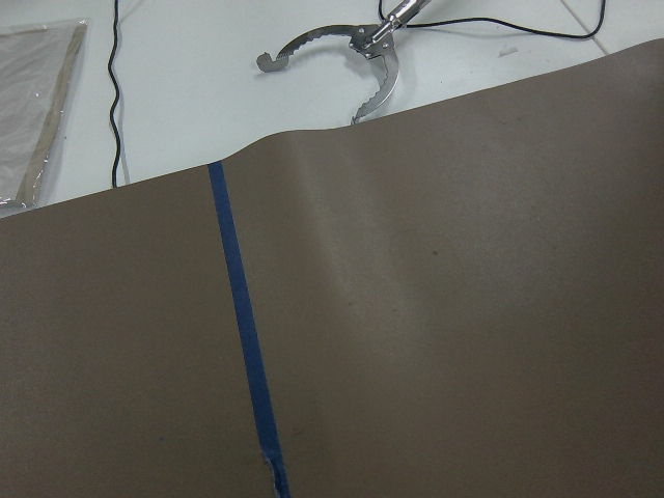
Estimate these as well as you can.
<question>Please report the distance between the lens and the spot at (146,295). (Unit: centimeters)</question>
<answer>Around 29.8 cm.</answer>
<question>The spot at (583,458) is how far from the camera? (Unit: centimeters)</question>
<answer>Around 23.6 cm.</answer>
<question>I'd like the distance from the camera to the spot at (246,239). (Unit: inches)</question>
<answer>Around 12.2 in.</answer>
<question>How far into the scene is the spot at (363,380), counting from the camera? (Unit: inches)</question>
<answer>Around 10.3 in.</answer>
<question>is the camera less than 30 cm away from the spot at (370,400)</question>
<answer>Yes.</answer>
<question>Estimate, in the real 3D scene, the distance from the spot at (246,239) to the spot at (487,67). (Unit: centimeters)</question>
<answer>Around 35.2 cm.</answer>
